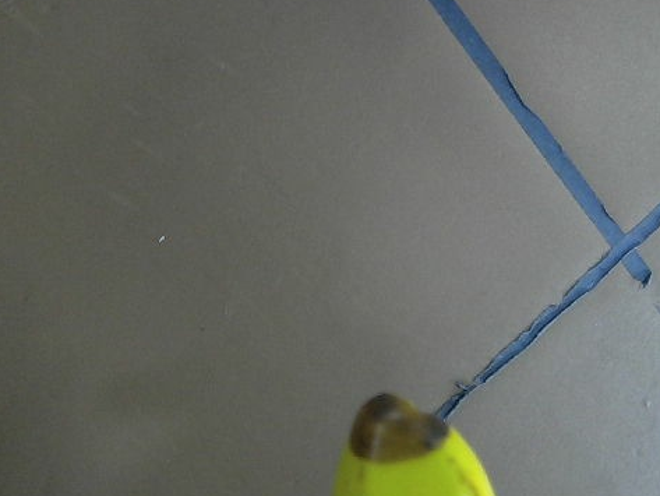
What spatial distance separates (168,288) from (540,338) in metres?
0.19

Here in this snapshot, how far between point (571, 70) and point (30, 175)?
25.2 cm

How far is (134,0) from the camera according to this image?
0.904 ft

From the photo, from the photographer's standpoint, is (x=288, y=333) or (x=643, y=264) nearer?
(x=288, y=333)

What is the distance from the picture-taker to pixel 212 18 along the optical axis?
281 millimetres

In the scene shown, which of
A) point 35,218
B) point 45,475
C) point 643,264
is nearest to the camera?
point 35,218

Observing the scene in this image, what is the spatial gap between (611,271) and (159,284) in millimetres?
227

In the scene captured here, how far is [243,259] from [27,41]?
4.99 inches

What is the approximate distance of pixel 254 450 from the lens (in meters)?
0.32

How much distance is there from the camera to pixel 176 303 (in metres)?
0.30

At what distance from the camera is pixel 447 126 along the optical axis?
1.001ft

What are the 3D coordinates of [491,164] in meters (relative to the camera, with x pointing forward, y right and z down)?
(0.312, 0.079, -0.041)

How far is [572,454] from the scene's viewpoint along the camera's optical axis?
1.143 ft

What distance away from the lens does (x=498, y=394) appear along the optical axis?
335 mm

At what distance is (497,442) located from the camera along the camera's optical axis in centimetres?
34.0

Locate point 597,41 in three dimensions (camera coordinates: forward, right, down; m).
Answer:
(0.309, 0.132, -0.102)

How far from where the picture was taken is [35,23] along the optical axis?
27.2 centimetres

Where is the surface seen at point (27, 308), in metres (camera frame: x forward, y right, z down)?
(0.291, -0.131, 0.026)

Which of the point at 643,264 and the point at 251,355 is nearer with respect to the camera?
the point at 251,355

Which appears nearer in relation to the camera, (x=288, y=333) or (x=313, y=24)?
(x=313, y=24)

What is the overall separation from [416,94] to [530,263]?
104 millimetres

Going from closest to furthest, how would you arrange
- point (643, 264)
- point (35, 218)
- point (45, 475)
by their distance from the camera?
point (35, 218) → point (45, 475) → point (643, 264)

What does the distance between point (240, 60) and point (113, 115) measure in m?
0.06
